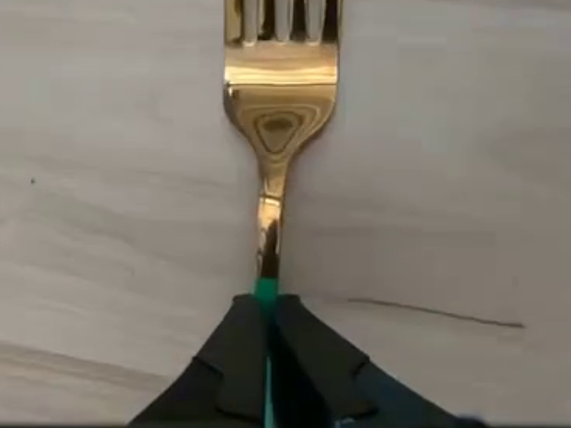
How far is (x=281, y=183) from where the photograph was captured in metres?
0.113

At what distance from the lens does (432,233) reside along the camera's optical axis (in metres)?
0.112

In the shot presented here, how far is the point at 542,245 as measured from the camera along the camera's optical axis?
4.38 inches

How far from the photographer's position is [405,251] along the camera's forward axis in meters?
0.113

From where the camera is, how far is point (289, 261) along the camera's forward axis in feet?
0.374

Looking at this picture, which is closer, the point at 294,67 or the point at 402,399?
the point at 402,399

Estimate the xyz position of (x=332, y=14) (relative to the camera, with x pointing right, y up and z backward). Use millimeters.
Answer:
(10, 44, -113)

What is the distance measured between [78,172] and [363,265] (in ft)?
0.231

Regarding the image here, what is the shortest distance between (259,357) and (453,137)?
0.221 feet

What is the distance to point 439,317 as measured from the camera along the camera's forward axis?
0.112 m

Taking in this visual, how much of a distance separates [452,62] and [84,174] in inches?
3.40

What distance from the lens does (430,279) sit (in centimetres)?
11.2

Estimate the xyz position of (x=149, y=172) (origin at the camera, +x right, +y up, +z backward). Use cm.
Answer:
(-3.2, 1.0, -11.6)

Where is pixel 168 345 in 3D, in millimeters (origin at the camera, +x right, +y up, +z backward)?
(-28, -31, -115)

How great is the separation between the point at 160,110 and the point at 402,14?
0.057m

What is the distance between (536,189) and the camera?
0.365 ft

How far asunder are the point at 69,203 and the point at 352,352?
0.258 feet

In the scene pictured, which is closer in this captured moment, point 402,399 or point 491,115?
point 402,399

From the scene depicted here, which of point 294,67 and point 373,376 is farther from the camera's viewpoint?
point 294,67

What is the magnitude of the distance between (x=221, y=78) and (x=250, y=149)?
1.8cm

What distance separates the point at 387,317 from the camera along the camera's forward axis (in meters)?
0.113
